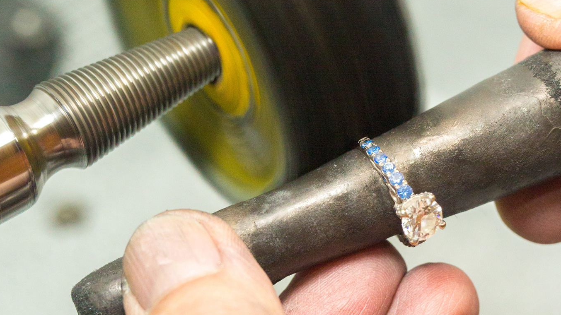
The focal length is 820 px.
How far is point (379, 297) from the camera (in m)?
0.161
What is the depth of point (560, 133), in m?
0.141
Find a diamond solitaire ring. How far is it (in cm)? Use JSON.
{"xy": [404, 198], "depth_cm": 14.0}
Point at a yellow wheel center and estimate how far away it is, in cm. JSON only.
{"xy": [224, 38], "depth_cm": 16.4}
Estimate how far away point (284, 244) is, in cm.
14.1
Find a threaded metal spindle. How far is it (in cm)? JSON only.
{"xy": [134, 87], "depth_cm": 16.1}
